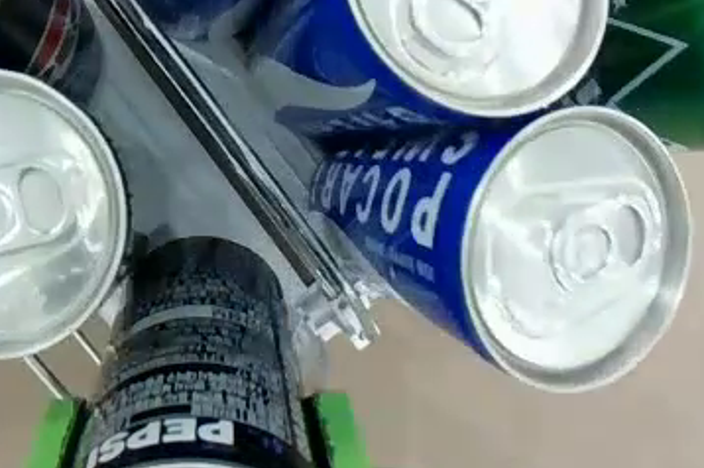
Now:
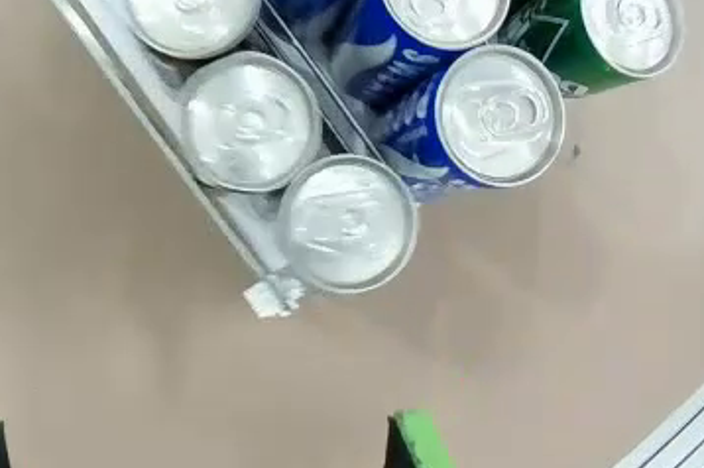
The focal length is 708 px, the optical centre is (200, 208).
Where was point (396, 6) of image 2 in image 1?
[377, 20]
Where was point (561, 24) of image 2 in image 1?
[668, 47]
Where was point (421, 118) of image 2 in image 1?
[420, 241]
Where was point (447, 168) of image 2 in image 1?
[466, 338]
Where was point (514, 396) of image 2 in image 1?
out of view
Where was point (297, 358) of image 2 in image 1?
out of view
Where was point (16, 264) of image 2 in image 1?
out of view
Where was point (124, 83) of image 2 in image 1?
out of view
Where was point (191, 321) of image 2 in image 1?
hidden
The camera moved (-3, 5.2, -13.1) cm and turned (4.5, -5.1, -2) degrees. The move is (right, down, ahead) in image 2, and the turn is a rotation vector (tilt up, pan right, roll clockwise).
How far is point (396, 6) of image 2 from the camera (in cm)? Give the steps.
In image 1: (377, 20)
Lens distortion: too large to triangulate
Depth ≈ 24.3 cm
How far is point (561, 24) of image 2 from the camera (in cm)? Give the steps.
In image 1: (668, 47)
Lens distortion: too large to triangulate
Depth ≈ 25.4 cm
